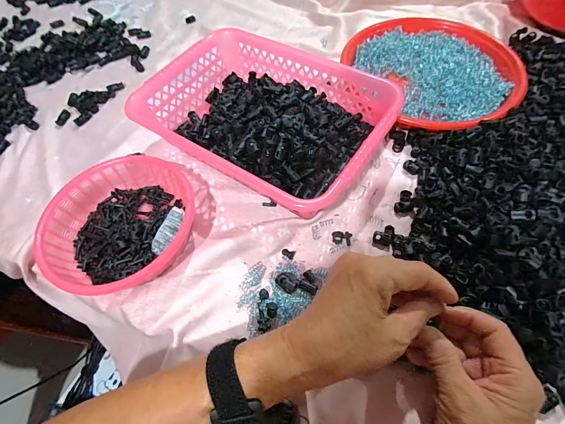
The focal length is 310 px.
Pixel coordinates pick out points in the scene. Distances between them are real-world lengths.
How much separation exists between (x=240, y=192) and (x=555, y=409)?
373 millimetres

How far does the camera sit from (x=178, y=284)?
345mm

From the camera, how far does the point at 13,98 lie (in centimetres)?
53.7

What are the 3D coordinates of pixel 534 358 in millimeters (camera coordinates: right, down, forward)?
(219, 127, 274)

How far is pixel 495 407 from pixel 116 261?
37.5 cm

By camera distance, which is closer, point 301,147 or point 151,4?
point 301,147

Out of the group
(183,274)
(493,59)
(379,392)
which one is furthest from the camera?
(493,59)

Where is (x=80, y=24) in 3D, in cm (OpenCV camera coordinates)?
(-41.7, -38.7, 64.9)

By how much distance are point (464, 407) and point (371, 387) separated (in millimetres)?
83

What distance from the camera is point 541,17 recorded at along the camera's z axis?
0.523 metres

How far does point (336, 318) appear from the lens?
21.6cm

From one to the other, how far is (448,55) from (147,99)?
448 mm

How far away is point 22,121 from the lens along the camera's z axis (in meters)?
0.520

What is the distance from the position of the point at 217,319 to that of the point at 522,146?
0.385 meters

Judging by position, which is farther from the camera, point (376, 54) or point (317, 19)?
point (317, 19)

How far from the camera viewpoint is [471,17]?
574 millimetres

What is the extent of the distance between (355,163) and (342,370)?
0.661 feet

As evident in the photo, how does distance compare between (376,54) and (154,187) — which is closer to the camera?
(154,187)

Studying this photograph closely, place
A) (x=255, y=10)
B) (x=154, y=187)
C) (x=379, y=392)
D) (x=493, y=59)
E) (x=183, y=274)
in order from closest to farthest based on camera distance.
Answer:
(x=379, y=392)
(x=183, y=274)
(x=154, y=187)
(x=493, y=59)
(x=255, y=10)

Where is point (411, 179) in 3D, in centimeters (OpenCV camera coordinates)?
(16.3, -4.1, 40.0)

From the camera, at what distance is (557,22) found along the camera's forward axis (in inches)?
20.19

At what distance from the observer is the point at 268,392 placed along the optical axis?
211 mm

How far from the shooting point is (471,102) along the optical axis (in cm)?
43.6
